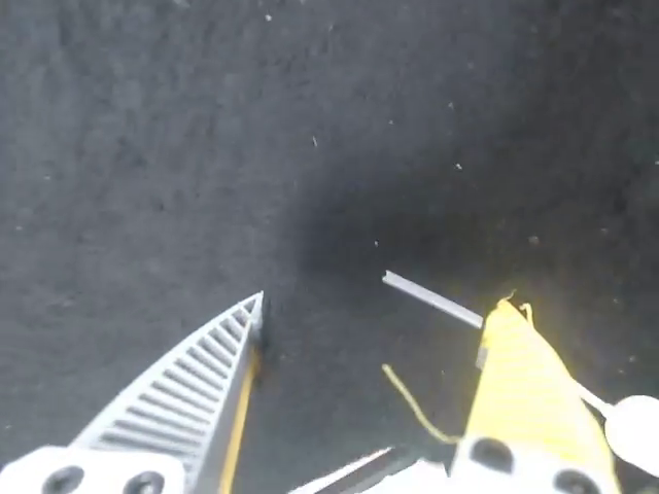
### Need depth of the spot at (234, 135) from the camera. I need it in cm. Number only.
12.5

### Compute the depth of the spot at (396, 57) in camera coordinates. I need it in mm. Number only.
117

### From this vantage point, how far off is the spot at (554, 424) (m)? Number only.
0.084

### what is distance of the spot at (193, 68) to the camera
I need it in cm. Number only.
11.9

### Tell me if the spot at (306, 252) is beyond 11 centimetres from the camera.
yes

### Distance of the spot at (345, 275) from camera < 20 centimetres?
yes

